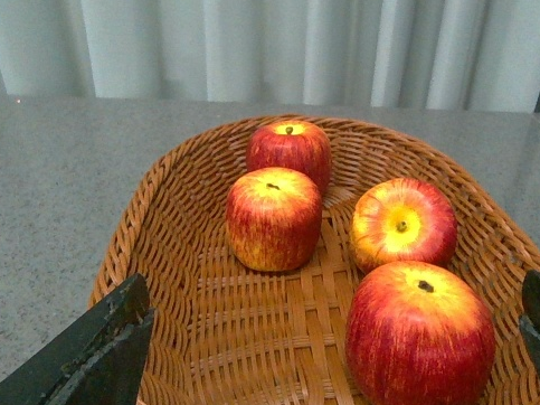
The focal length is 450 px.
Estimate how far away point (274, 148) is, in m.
0.341
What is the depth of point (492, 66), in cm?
64.7
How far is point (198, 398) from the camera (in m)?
0.225
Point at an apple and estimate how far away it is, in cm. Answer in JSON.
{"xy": [419, 342], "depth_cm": 18.8}
